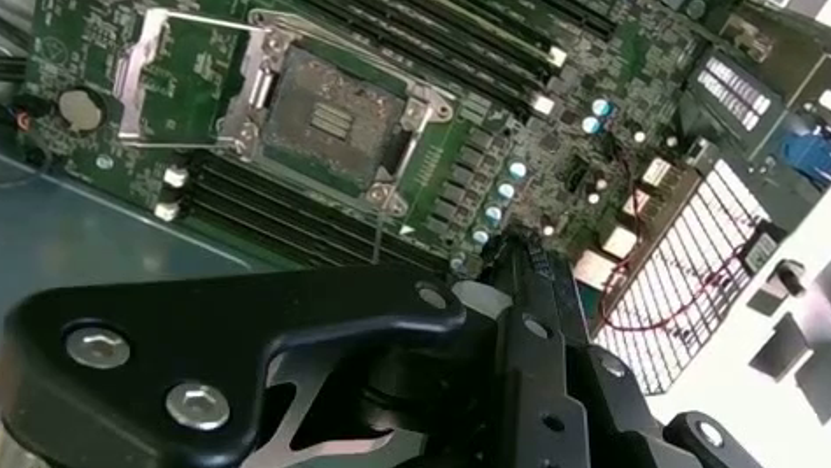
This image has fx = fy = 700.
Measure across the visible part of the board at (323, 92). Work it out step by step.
True span ≈ 31.8 cm
Edges: (25, 92), (677, 92)
Span in pixels = 677 − 25 = 652 px
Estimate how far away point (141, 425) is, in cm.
7.0
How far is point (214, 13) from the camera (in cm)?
31.7
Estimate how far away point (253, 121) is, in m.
0.337
